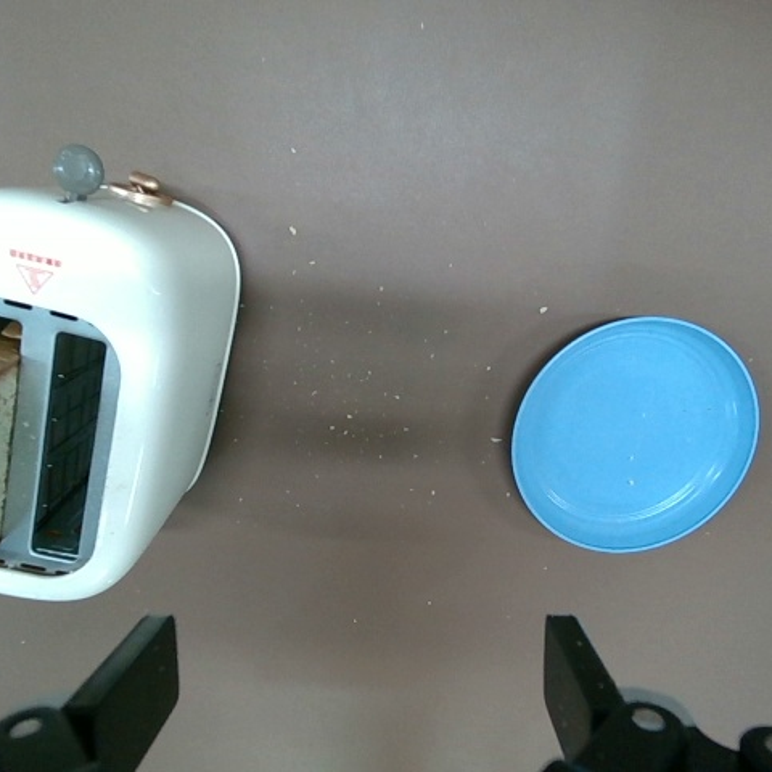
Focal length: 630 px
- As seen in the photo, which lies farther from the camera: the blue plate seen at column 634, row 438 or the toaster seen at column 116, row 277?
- the blue plate
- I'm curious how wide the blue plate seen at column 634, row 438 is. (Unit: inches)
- 7.8 inches
